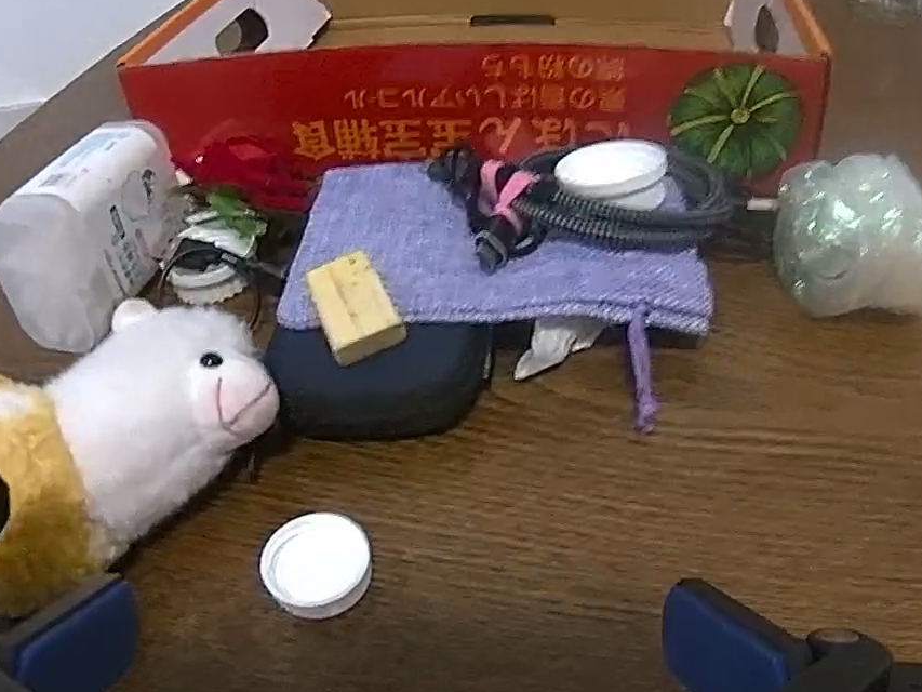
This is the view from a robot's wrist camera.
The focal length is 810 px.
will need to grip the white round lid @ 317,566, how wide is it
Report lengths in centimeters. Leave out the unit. 3.2
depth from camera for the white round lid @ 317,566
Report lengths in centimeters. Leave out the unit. 21.7
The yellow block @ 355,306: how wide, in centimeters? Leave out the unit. 2.3
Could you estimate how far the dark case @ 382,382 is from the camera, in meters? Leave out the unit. 0.240
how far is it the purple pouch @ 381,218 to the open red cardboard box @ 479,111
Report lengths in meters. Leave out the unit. 0.084
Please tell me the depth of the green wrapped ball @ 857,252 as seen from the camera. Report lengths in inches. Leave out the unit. 9.3
